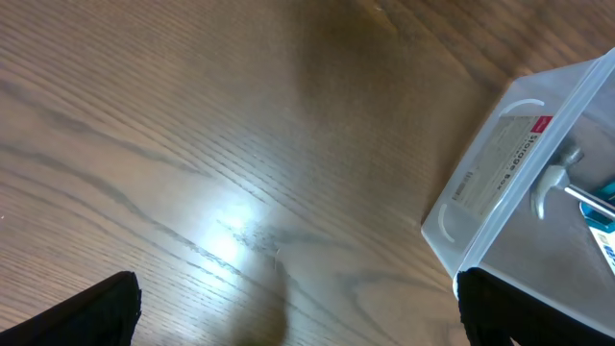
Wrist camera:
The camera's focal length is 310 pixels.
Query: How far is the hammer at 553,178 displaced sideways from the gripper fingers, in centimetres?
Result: right by 22.5 centimetres
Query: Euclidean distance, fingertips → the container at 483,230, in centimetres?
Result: 15.0 centimetres
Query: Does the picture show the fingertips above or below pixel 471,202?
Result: below
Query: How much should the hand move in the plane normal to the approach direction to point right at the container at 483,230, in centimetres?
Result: right by 11.0 centimetres, down by 4.6 centimetres
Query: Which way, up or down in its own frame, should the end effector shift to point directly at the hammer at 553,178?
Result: down
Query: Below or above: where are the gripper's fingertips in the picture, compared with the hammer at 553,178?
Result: below
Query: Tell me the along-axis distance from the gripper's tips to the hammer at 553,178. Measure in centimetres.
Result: 18.4 centimetres
